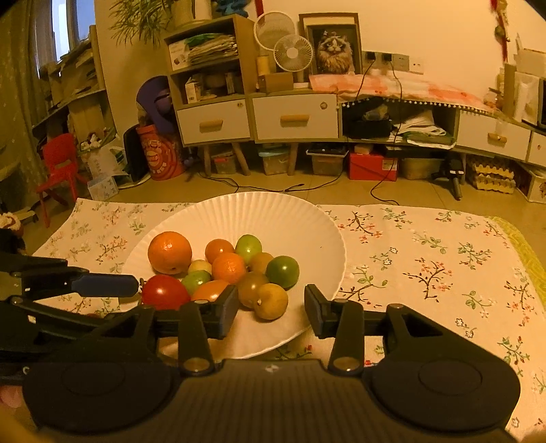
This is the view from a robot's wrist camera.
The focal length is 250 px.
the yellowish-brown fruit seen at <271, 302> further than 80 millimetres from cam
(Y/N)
Y
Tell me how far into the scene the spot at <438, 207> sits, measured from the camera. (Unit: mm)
863
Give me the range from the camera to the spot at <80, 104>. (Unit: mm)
1244
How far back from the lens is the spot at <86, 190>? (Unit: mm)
1357
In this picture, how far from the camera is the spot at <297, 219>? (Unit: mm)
264
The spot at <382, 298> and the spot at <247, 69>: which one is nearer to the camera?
spot at <382, 298>
